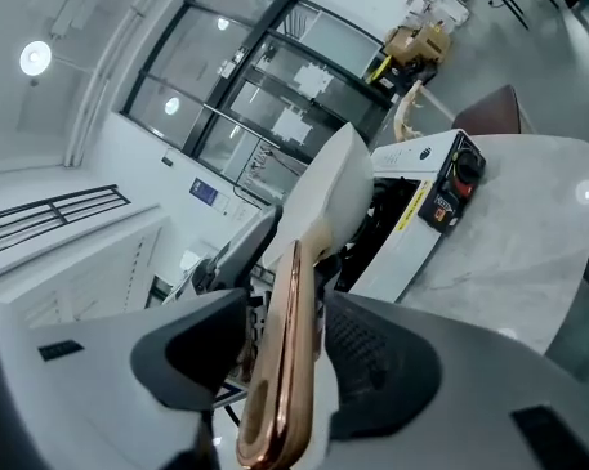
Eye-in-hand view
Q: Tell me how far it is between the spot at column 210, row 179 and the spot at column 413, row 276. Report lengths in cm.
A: Approximately 293.0 centimetres
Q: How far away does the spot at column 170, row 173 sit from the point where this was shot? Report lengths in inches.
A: Approximately 102.8 inches
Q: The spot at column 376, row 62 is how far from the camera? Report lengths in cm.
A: Approximately 226.2 centimetres
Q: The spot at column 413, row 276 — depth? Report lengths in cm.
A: Approximately 24.6 centimetres
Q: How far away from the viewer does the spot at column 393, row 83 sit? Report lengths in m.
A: Approximately 2.178 metres
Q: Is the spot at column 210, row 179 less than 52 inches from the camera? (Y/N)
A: N
